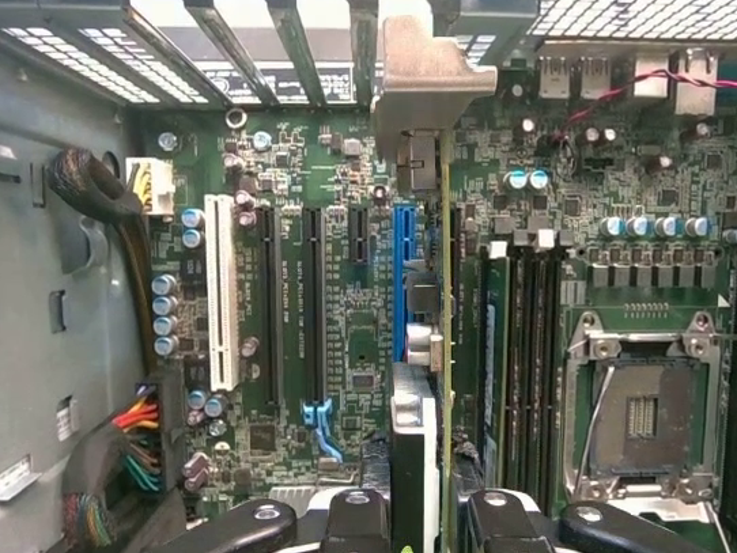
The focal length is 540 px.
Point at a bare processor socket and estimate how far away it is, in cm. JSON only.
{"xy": [642, 417], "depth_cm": 25.8}
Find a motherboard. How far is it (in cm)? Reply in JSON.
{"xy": [346, 340], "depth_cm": 25.1}
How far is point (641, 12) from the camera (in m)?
0.18
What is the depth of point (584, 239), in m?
0.25
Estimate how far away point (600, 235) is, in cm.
24.9
